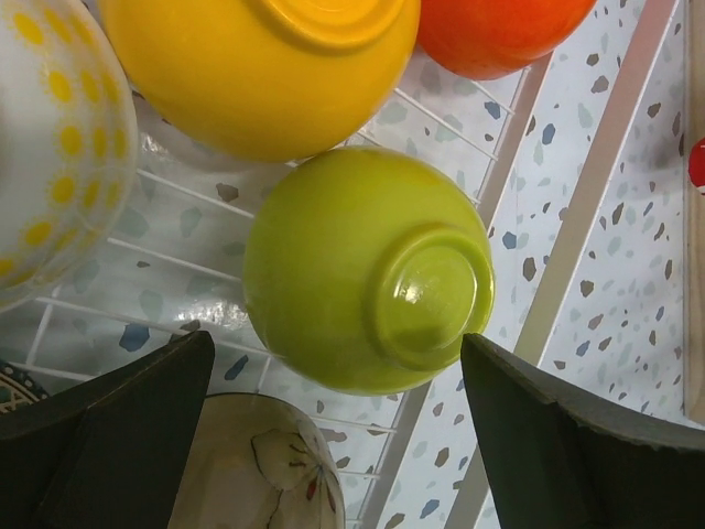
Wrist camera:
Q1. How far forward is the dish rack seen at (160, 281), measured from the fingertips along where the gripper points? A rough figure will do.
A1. 5 cm

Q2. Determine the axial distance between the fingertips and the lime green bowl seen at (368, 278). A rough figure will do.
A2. 1 cm

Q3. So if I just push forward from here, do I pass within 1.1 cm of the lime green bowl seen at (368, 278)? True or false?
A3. False

